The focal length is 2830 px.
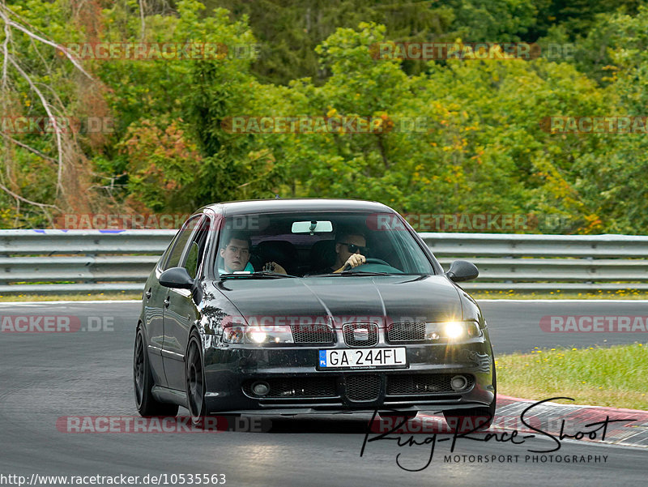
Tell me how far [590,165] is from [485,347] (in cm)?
5550

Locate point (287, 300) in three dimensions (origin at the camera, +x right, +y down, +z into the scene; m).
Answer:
(-0.23, 0.35, 17.61)

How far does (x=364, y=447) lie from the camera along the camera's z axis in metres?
16.7

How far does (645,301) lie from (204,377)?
88.6ft

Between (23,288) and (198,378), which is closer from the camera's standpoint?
(198,378)

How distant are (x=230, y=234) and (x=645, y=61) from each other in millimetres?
50028

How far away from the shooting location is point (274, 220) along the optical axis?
2009 centimetres

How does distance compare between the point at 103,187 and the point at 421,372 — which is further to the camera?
the point at 103,187

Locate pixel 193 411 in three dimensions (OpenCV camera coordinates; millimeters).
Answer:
(-837, 1079, 18187)

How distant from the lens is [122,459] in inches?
631

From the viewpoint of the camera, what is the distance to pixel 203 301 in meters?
18.2

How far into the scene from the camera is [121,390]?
23312 millimetres

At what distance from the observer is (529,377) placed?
2328 centimetres

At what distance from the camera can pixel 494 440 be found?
57.6 feet

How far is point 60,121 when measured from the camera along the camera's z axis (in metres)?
53.0

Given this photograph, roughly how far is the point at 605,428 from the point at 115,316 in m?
19.0

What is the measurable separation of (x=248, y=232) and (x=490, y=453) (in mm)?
3931

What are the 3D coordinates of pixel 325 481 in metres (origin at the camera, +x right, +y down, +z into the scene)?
(0.01, 1.22, 14.48)

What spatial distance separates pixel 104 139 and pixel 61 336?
1608 inches

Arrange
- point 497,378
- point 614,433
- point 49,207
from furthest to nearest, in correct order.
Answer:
1. point 49,207
2. point 497,378
3. point 614,433

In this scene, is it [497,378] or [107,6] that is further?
[107,6]

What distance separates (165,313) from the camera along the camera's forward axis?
790 inches

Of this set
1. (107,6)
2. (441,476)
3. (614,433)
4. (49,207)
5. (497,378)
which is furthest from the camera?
(107,6)
